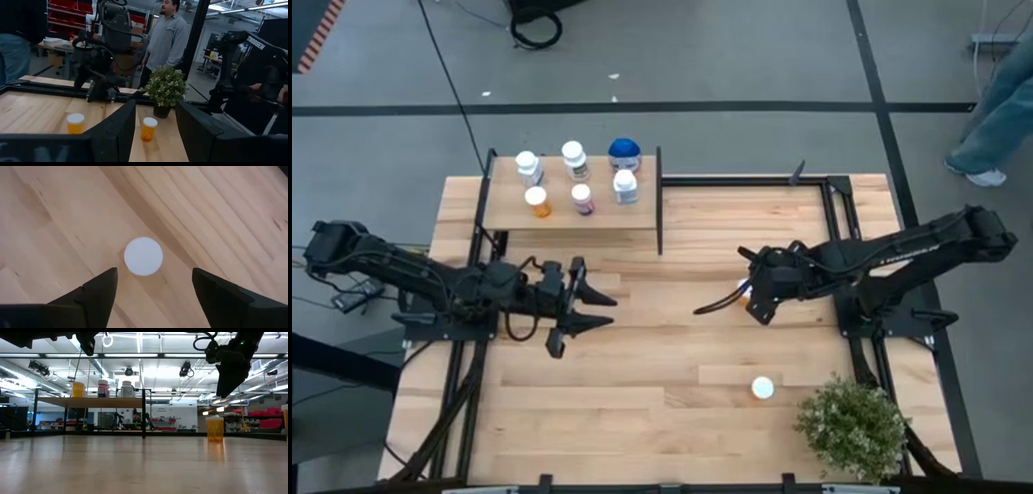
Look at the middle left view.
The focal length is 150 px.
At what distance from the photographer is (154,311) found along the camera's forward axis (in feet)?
0.748

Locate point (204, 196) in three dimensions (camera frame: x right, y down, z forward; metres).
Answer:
(0.109, -0.091, 0.260)

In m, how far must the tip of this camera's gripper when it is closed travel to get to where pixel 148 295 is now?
0.133

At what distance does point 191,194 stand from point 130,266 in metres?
0.177

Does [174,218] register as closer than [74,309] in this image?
No

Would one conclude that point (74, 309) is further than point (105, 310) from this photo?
No

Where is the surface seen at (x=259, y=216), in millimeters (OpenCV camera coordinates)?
(214, -59, 266)

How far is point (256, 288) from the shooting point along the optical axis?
249 mm

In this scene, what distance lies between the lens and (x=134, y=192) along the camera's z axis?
0.812 ft

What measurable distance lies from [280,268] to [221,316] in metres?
0.275

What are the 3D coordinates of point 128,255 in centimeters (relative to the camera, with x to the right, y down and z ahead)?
(-1.8, 0.9, 17.0)

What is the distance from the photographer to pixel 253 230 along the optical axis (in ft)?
0.858

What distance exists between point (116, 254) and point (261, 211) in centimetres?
27.5

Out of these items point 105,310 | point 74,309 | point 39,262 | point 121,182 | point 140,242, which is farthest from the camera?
point 121,182

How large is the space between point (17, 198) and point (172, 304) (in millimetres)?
297

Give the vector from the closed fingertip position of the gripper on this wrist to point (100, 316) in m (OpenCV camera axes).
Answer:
(-0.033, 0.016, -0.035)

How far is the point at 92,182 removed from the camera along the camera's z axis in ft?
0.796

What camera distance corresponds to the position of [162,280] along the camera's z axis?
0.771 ft

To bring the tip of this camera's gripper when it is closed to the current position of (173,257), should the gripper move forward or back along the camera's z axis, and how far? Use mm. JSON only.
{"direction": "forward", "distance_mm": 132}

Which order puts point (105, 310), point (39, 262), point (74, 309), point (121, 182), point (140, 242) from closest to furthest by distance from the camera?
1. point (74, 309)
2. point (105, 310)
3. point (140, 242)
4. point (39, 262)
5. point (121, 182)

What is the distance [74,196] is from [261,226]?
0.333m

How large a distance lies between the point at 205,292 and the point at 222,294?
17 millimetres

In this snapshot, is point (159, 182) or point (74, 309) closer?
point (74, 309)

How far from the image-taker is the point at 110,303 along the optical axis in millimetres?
89

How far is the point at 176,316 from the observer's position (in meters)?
0.230

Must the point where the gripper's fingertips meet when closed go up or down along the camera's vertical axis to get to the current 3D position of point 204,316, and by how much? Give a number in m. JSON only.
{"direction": "down", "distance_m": 0.093}

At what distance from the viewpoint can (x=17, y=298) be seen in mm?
211
